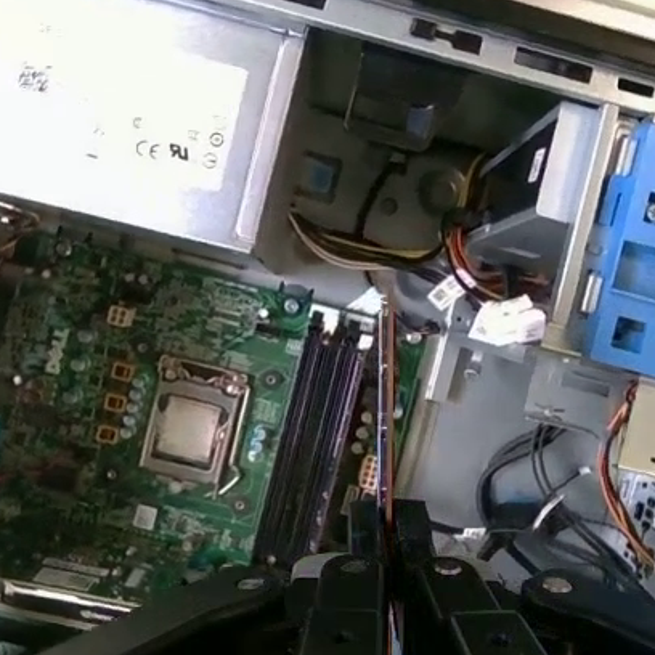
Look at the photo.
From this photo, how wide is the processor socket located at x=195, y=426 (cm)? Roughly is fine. about 5 cm
